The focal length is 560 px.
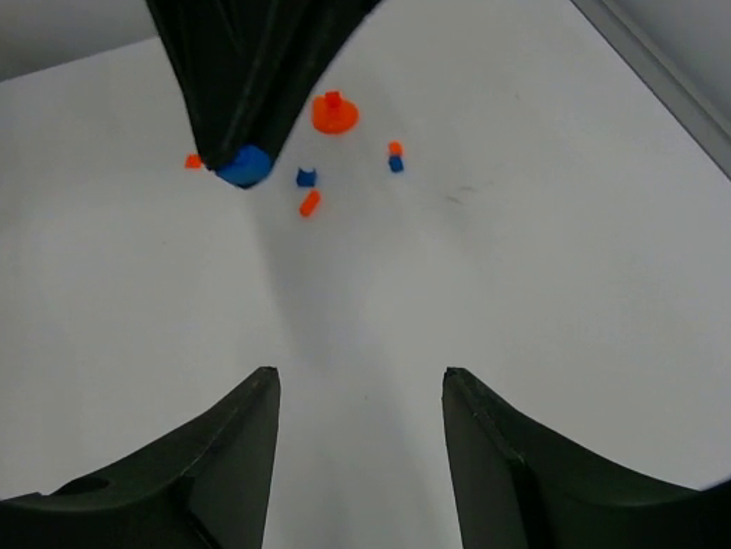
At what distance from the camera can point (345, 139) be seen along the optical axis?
0.55m

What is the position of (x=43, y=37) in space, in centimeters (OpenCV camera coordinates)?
(-40.1, -29.4, 70.5)

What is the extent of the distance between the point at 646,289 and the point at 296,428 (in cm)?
29.2

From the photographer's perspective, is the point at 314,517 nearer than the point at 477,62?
Yes

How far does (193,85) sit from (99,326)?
333 millimetres

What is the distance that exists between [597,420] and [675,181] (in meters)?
0.24

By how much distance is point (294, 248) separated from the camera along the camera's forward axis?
48.6 centimetres

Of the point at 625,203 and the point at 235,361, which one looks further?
the point at 625,203

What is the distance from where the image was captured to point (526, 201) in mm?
491

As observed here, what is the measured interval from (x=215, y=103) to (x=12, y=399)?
370mm

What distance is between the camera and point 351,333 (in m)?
0.44

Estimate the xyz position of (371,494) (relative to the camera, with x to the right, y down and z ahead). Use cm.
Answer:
(0.4, 14.9, 37.0)

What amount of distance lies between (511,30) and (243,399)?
60.6 centimetres

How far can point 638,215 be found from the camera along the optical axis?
472mm

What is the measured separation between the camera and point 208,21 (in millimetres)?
196

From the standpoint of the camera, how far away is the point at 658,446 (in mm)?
370

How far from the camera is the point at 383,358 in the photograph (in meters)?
0.42

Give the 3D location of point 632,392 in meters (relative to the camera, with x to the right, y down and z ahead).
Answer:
(0.192, 0.085, 0.392)

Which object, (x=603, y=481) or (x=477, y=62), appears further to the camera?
(x=477, y=62)

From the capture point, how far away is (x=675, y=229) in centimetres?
46.2

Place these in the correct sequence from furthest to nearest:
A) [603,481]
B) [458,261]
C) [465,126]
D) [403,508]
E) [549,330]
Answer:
[465,126], [458,261], [549,330], [403,508], [603,481]

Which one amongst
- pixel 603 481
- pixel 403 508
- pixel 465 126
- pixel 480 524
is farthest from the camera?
pixel 465 126

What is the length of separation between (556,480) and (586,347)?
36.8cm
